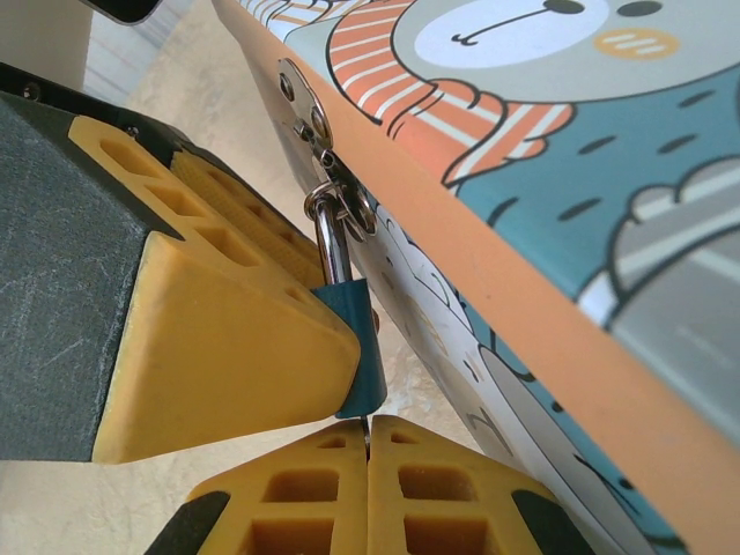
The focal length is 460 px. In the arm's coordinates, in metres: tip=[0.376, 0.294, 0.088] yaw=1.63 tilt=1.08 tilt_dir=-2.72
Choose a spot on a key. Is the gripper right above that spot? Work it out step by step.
Key: pixel (367, 427)
Going straight down, the gripper lands at: (370, 438)
Offset right in the image ≈ 0.004 m
Offset up in the image ≈ 0.001 m
Image right, in the arm's axes = (cos(yaw), sin(yaw)) = (cos(1.63), sin(1.63)) = (-0.059, 0.998)
Image up, in the arm's axes = (-sin(yaw), cos(yaw)) = (-0.998, -0.059)
Move = offset right × image right + offset up × image up = 0.004 × (-0.059, 0.998) + 0.001 × (-0.998, -0.059) = (-0.001, 0.004) m
New position = tip + move = (0.376, 0.294) + (-0.001, 0.004) = (0.375, 0.298) m
Distance to move = √((-0.001)² + 0.004²) = 0.004 m
Lined up (within 0.02 m)? 0.004 < 0.02, so yes
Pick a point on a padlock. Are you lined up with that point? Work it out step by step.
Padlock: pixel (369, 364)
Going straight down, the gripper lands at: (370, 438)
Offset right in the image ≈ 0.007 m
Offset up in the image ≈ 0.012 m
Image right, in the arm's axes = (cos(yaw), sin(yaw)) = (cos(1.63), sin(1.63)) = (-0.059, 0.998)
Image up, in the arm's axes = (-sin(yaw), cos(yaw)) = (-0.998, -0.059)
Move = offset right × image right + offset up × image up = 0.007 × (-0.059, 0.998) + 0.012 × (-0.998, -0.059) = (-0.012, 0.006) m
New position = tip + move = (0.376, 0.294) + (-0.012, 0.006) = (0.364, 0.300) m
Distance to move = √((-0.012)² + 0.006²) = 0.013 m
Lined up (within 0.02 m)? 0.013 < 0.02, so yes
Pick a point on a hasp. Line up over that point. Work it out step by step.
Hasp: pixel (309, 106)
Going straight down, the gripper lands at: (370, 438)
Offset right in the image ≈ 0.015 m, ignoring height (the point only appears left of the landing spot because of the viewpoint)
Offset up in the image ≈ 0.048 m
Image right, in the arm's axes = (cos(yaw), sin(yaw)) = (cos(1.63), sin(1.63)) = (-0.059, 0.998)
Image up, in the arm's axes = (-sin(yaw), cos(yaw)) = (-0.998, -0.059)
Move = offset right × image right + offset up × image up = 0.015 × (-0.059, 0.998) + 0.048 × (-0.998, -0.059) = (-0.049, 0.012) m
New position = tip + move = (0.376, 0.294) + (-0.049, 0.012) = (0.327, 0.306) m
Distance to move = √((-0.049)² + 0.012²) = 0.050 m
Lined up before the move (within 0.02 m)? 0.050 ≥ 0.02, so no
